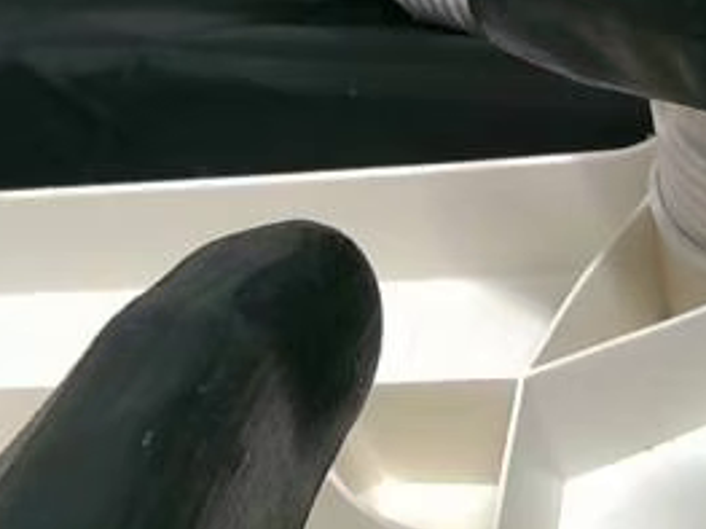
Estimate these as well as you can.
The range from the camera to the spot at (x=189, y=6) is 33.3 cm.
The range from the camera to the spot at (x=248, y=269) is 8.5 cm.
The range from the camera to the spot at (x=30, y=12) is 36.3 cm.
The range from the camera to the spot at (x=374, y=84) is 27.7 cm.
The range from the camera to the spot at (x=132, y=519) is 6.4 cm.
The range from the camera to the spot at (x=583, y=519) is 18.2 cm.
